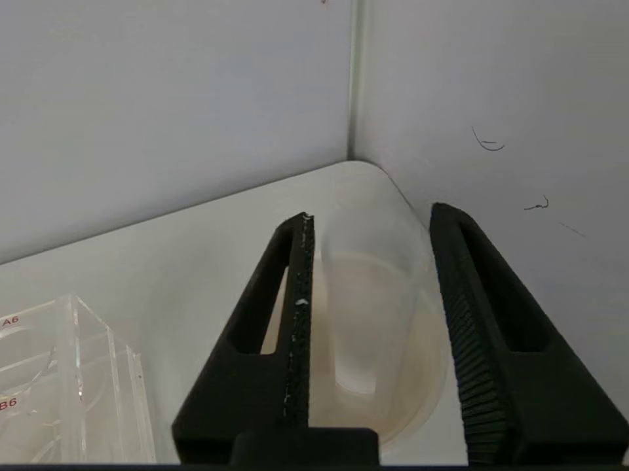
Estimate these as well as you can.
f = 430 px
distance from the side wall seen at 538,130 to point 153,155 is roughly 8.9 inches
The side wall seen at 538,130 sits 6.4 inches from the camera.
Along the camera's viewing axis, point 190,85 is 10.1 inches out.
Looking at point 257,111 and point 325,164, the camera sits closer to point 257,111.
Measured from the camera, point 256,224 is 11.9 inches away.
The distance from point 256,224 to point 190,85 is 3.9 inches.
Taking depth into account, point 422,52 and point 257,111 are 4.6 inches apart.
